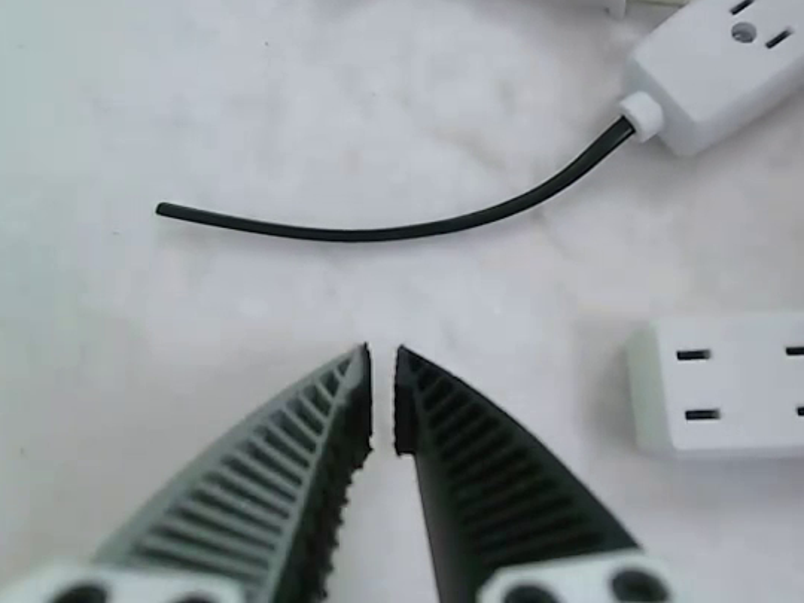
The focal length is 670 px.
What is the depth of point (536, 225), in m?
0.169
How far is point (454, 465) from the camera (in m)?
0.100
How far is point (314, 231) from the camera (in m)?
0.173
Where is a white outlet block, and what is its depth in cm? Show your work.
Location: (773, 383)
Edge pixels: (756, 315), (759, 455)
Apparent span = √((759 - 756)² + (455 - 315)²) = 140 px
True span ≈ 2.8 cm
Depth = focal length · true span / apparent span = 670 · 2.8 / 140 = 13.4 cm
